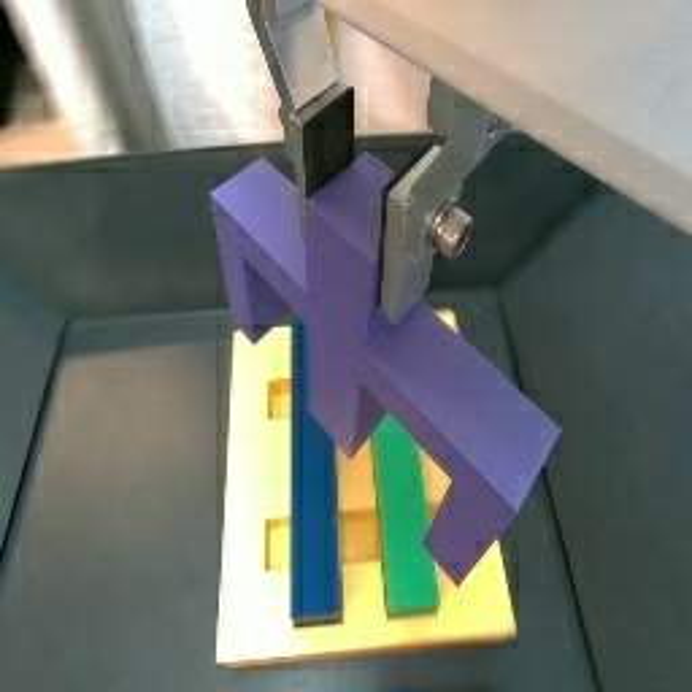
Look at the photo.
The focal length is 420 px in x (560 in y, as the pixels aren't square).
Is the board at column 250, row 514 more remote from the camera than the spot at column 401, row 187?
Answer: yes
